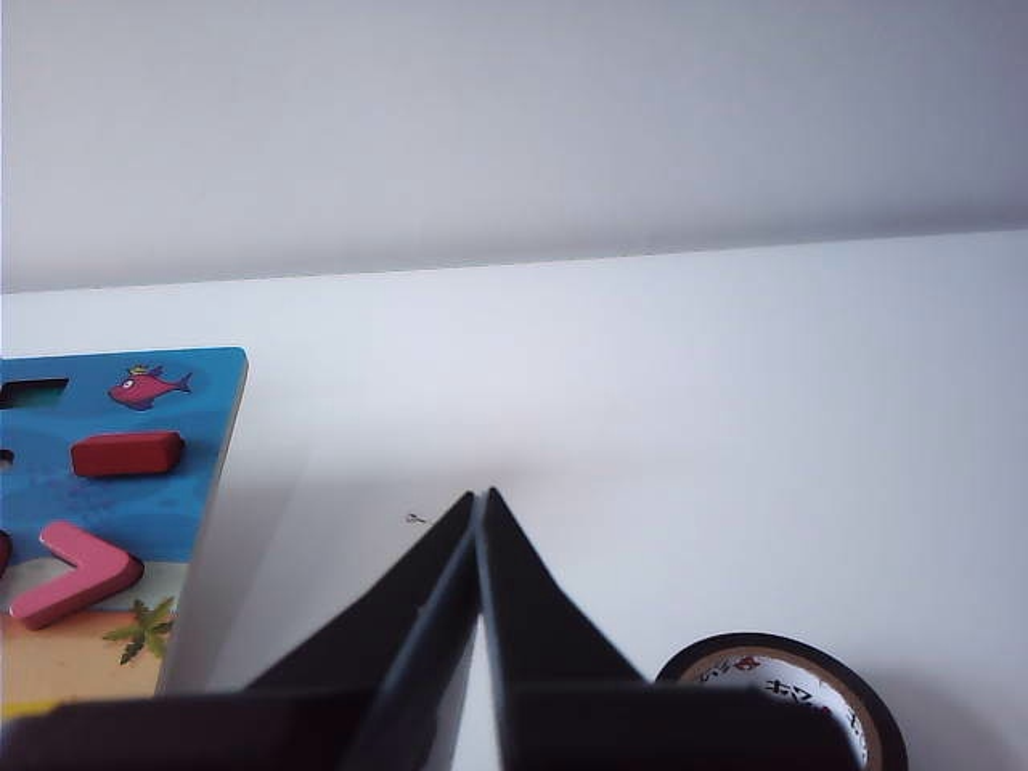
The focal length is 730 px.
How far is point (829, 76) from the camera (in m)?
0.505
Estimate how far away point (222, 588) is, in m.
0.274
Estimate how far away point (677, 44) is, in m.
0.494
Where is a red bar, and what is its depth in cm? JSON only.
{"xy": [127, 455], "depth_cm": 25.0}
